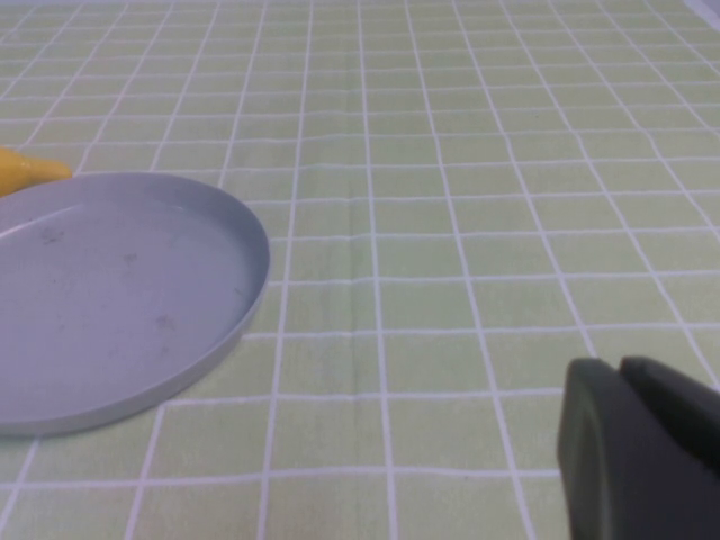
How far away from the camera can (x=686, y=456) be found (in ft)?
0.275

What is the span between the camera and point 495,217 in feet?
1.416

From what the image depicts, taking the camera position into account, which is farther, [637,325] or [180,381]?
[637,325]

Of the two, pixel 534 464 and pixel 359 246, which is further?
pixel 359 246

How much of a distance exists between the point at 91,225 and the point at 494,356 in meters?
0.256

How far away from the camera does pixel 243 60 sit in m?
0.659

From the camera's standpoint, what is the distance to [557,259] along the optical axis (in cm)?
39.5

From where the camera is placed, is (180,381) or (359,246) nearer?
(180,381)

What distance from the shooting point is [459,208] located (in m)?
0.441

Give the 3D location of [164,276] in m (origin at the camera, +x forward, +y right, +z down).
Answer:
(0.381, -0.107, -0.005)

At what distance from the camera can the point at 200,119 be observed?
0.554m

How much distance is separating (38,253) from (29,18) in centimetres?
49.8

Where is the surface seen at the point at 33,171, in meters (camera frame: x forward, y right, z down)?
(0.441, -0.208, -0.072)

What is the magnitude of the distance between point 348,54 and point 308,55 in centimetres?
3.8

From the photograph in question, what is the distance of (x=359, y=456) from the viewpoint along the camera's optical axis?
0.287m

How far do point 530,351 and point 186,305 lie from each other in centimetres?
17.8

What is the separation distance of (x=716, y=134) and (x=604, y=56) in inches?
6.66

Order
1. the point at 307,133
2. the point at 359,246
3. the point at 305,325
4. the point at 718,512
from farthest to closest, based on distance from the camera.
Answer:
the point at 307,133, the point at 359,246, the point at 305,325, the point at 718,512

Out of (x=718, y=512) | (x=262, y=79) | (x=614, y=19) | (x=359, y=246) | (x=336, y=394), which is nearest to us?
(x=718, y=512)

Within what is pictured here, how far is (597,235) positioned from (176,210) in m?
0.260

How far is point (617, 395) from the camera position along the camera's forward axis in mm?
99

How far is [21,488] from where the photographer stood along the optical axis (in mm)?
277

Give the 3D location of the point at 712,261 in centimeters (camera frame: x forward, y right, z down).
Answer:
(39.1, 20.1, -1.3)
